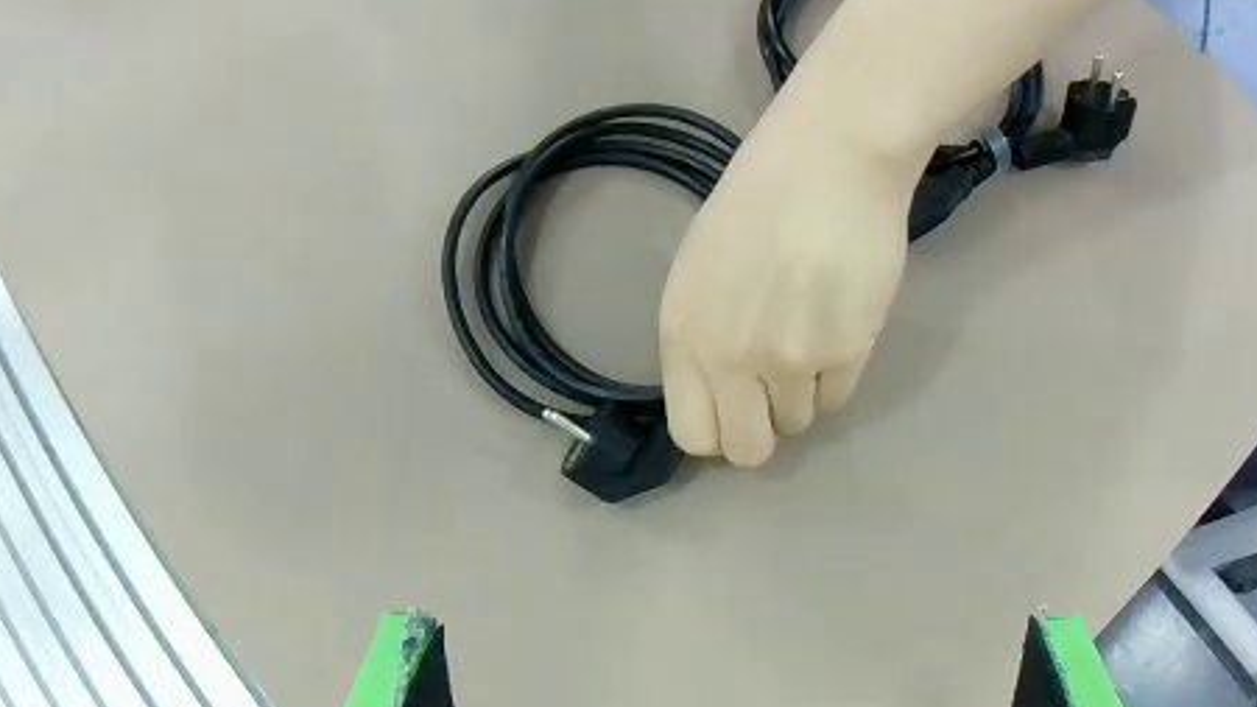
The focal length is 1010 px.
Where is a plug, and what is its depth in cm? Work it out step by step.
Pixel: (624, 454)
Opposite edges: (562, 459), (673, 445)
Apparent size = √((673 − 562)² + (459 − 445)²) = 112 px
Physical size ≈ 4.7 cm
Distance = focal length × physical size / apparent size = 1010 × 4.7 / 112 = 42.4 cm
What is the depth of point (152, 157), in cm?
45.7
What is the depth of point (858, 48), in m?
0.338
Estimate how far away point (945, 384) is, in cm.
45.1
